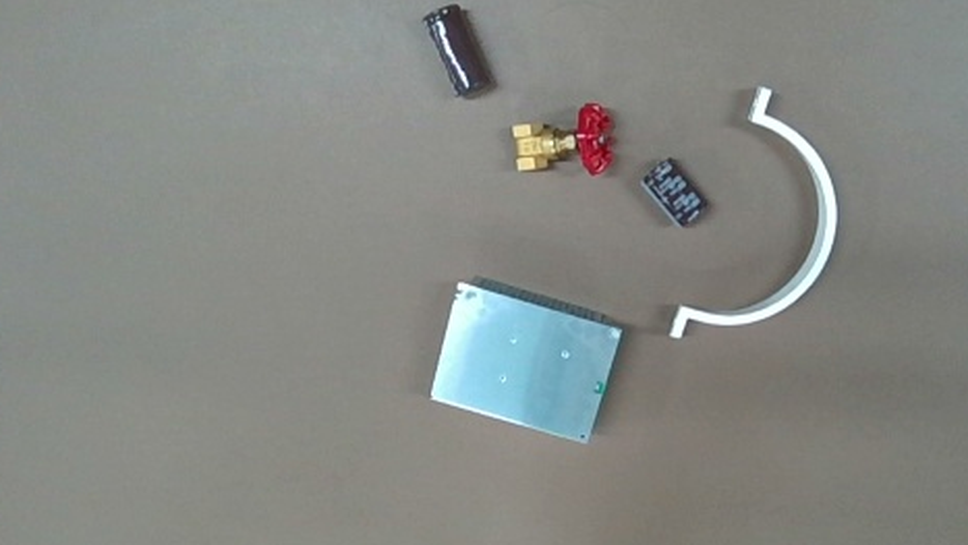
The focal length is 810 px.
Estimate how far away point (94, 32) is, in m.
0.63
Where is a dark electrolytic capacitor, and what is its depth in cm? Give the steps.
Location: (448, 23)
Edges: (441, 9), (478, 93)
Apparent span = sqrt((478 - 441)^2 + (93 - 9)^2) = 92 px
True span ≈ 6.4 cm
Depth = focal length * true span / apparent span = 810 * 6.4 / 92 = 56.3 cm
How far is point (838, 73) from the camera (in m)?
0.60
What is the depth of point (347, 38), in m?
0.61
